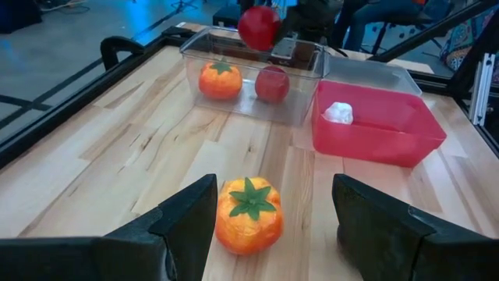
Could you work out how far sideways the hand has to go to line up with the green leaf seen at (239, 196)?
23 mm to the left
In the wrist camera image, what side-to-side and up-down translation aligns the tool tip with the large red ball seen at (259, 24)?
1 mm to the left, 93 mm up
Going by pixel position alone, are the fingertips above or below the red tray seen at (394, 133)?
below
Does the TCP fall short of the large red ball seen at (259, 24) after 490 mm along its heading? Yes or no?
no
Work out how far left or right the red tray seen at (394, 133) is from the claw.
189 mm to the right
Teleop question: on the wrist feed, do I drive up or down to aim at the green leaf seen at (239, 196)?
down
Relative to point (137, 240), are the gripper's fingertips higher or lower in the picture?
higher
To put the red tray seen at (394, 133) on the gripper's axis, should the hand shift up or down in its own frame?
down
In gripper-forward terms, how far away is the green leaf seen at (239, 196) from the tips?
122 mm
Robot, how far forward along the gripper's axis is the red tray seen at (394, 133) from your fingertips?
241 mm
